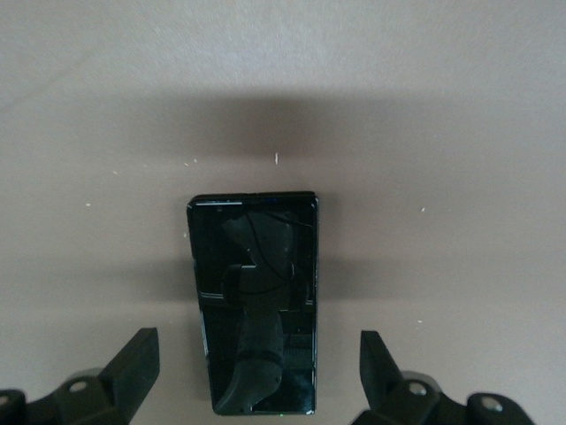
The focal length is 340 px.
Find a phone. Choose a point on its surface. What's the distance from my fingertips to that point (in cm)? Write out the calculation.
Where the fingertips would meet: pixel (262, 338), depth ≈ 16.4 cm
Phone: pixel (254, 241), depth ≈ 19.0 cm
Forward = object depth - fingertip depth = 19.0 - 16.4 = 2.6 cm
Right of the fingertips ≈ -0.6 cm
Down from the fingertips ≈ -4.5 cm
Straight-line distance = √(forward² + right² + down²) = √(2.6² + (-0.6)² + (-4.5)²) = 5.2 cm
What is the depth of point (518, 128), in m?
0.184
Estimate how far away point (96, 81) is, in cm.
16.7
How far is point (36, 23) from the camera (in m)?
0.157
